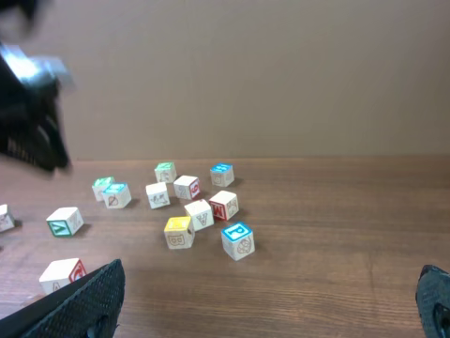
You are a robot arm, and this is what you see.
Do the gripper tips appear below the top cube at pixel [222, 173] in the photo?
Yes.
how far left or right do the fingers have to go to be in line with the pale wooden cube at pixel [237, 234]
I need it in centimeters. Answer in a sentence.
To be in line with the pale wooden cube at pixel [237, 234], the fingertips should slide 4.2 cm left.
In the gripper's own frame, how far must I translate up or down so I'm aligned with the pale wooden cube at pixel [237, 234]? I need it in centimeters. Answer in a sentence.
In gripper coordinates, the vertical correction needed to align with the pale wooden cube at pixel [237, 234] is 15.4 cm down.
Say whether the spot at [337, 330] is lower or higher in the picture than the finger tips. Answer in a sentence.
In the picture, the spot at [337, 330] appears lower than the finger tips.
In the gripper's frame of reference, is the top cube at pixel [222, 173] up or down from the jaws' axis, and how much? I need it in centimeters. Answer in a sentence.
The TCP, moving up or down in the end effector's frame to center on the top cube at pixel [222, 173], needs to go 15.6 cm down.
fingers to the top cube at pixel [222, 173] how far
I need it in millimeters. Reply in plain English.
Straight-line range from the fingertips to the top cube at pixel [222, 173]: 442 mm.
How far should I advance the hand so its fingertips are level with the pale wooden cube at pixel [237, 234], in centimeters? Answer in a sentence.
The axial distance from the jaws to the pale wooden cube at pixel [237, 234] is 22.9 cm.
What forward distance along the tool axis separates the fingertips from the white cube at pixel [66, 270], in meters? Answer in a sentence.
Along where the gripper points, the separation between its tips and the white cube at pixel [66, 270] is 0.179 m.
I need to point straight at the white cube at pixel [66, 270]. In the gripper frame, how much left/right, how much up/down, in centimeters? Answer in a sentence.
The alignment correction needed for the white cube at pixel [66, 270] in the gripper's frame is 22.5 cm left and 16.7 cm down.
